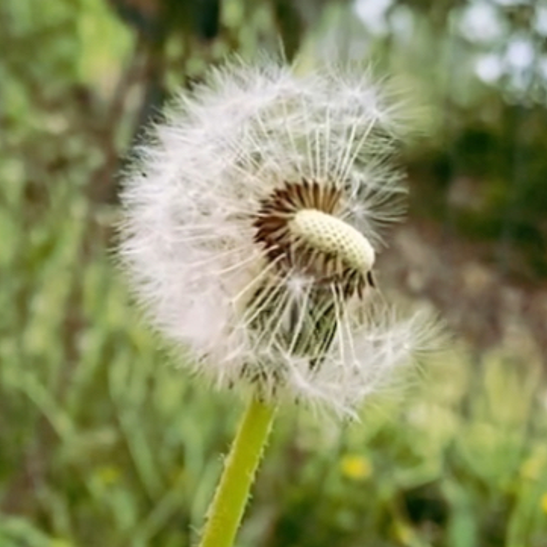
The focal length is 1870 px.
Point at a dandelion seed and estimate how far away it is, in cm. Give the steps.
Pixel: (271, 234)
Endpoints: (235, 64), (314, 403)
Span in pixels = sqrt((314 - 235)^2 + (403 - 64)^2) = 348 px
True span: about 4.5 cm
Depth = focal length * true span / span in pixels = 1870 * 4.5 / 348 = 24.2 cm
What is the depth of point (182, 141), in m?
0.26
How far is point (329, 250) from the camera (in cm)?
21.7
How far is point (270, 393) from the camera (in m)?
0.22
